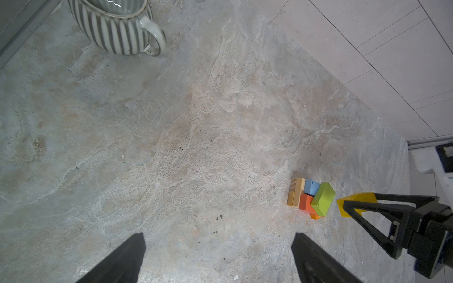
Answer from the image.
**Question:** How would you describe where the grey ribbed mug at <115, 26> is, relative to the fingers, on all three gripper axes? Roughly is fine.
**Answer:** left: 5 in, up: 5 in, forward: 7 in

